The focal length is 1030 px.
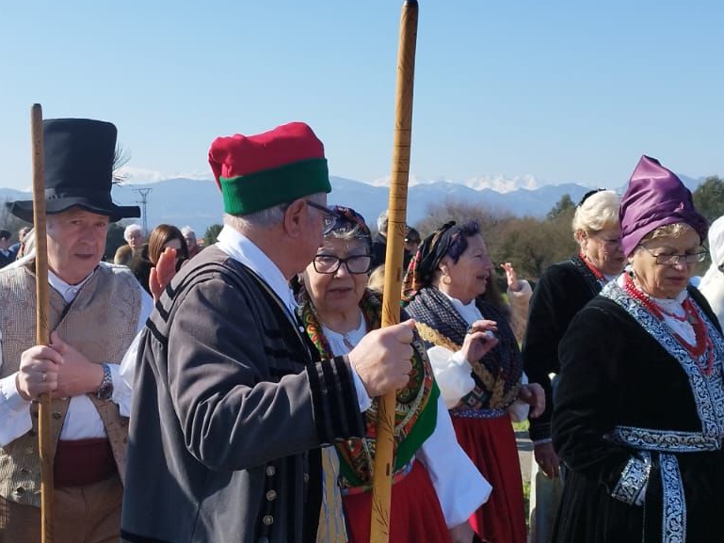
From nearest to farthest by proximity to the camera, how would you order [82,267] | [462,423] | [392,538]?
1. [392,538]
2. [82,267]
3. [462,423]

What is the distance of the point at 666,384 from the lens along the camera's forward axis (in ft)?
11.5

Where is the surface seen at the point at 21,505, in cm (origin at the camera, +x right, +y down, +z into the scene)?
(-108, 75, 317)

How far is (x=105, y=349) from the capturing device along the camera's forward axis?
10.8 ft

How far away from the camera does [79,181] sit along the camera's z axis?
330 cm

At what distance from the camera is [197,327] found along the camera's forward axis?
2191mm

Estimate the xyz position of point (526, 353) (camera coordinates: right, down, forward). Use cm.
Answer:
(78, 39, 502)

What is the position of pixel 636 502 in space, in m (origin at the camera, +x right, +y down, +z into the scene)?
(0.89, 0.76, 3.45)

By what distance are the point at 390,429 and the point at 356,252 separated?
0.92 meters

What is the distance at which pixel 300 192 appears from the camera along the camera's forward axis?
2385 mm

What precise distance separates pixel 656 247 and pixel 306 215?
5.44ft

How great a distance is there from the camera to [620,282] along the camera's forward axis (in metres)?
3.75

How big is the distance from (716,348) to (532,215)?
24200 millimetres

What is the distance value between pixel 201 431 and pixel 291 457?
253mm

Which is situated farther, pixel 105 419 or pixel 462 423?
pixel 462 423

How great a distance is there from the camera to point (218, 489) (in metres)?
2.22

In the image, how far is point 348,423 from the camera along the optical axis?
203 centimetres

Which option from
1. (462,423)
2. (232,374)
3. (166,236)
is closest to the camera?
(232,374)

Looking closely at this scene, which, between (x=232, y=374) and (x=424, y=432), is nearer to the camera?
(x=232, y=374)

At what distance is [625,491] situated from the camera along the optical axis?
3452 mm

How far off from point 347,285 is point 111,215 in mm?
808

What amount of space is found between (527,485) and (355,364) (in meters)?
5.83
